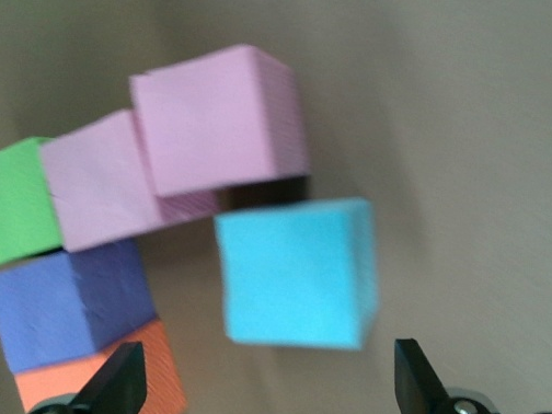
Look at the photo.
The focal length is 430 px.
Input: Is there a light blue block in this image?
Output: Yes
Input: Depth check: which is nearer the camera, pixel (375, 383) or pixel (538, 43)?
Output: Pixel (538, 43)
